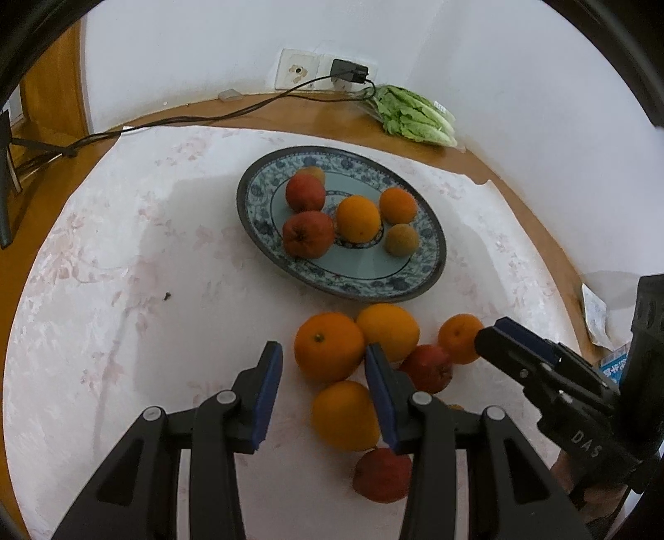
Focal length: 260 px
Q: From where this photo was taken, how far away is point (269, 286)?
A. 157 millimeters
B. 327 millimeters
A: A
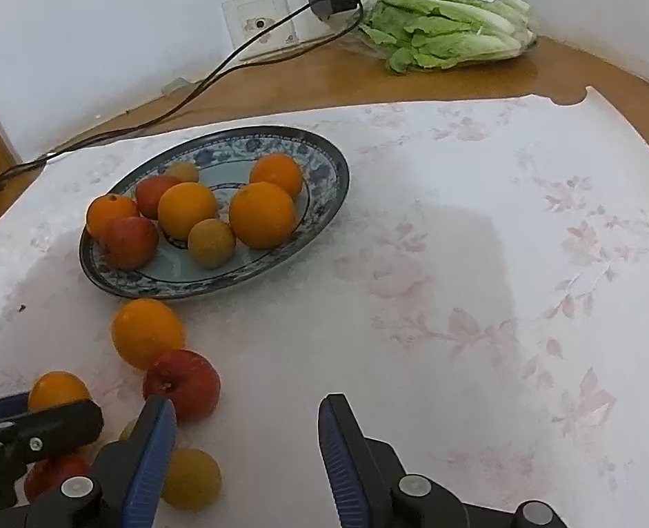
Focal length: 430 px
Q: From where this photo was taken, how far away is point (485, 48)?
A. 386 millimeters
B. 213 millimeters
C. 118 millimeters
D. 65 millimeters
A: A
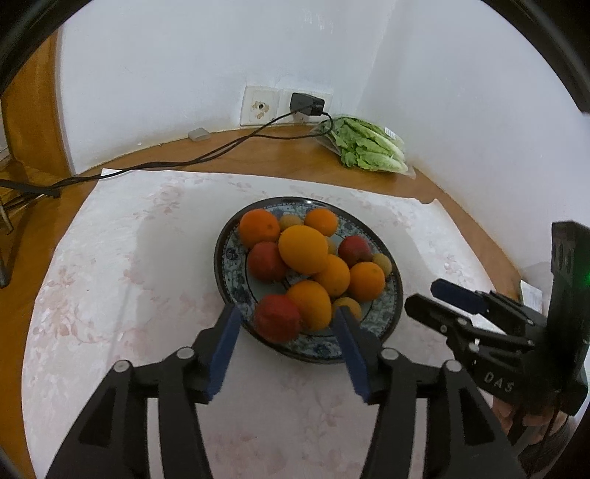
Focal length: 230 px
Q: From where this photo was taken, how far away is point (361, 336)?
A. 85 millimeters
B. 201 millimeters
C. 131 millimeters
D. 55 millimeters
A: A
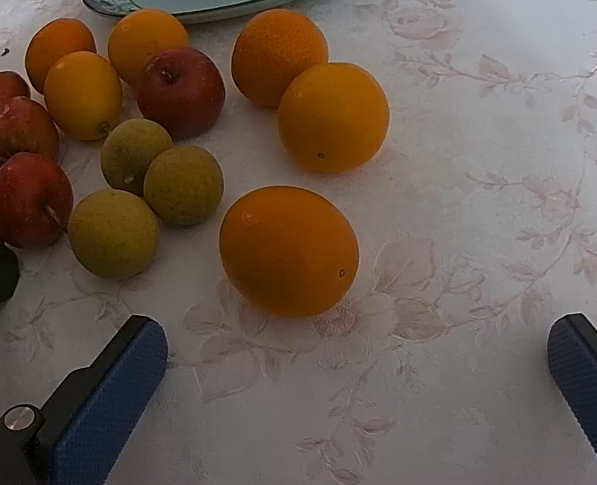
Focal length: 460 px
Q: From where this photo was taken, how far away is point (20, 353)?
A. 186 millimeters
B. 123 millimeters
C. 81 millimeters
A: B
